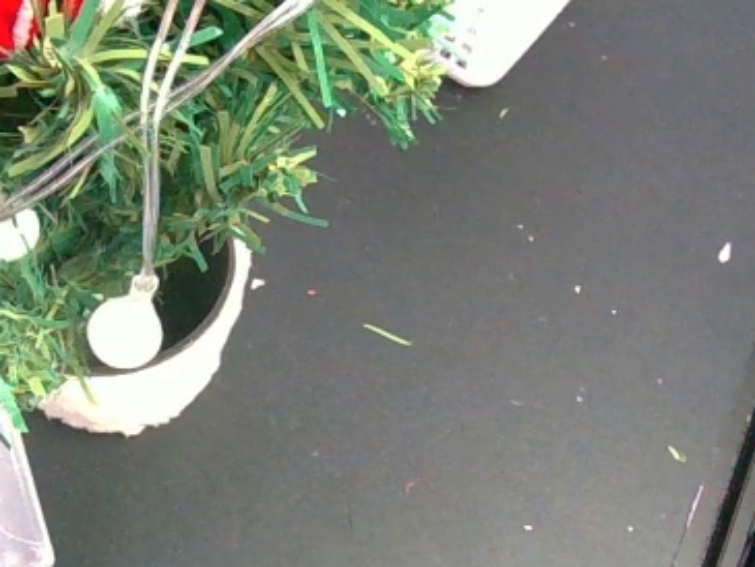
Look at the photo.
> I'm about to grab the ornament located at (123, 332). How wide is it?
1.5 cm
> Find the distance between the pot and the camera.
30.2 cm
